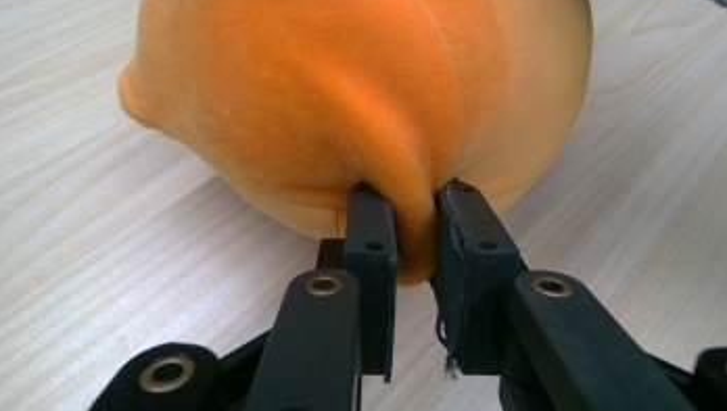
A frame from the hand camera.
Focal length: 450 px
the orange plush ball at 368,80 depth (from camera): 8.3 cm
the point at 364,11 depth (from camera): 7.8 cm
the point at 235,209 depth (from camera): 17.4 cm
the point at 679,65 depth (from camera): 24.2 cm
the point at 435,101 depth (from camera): 8.4 cm
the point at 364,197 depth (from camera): 9.3 cm
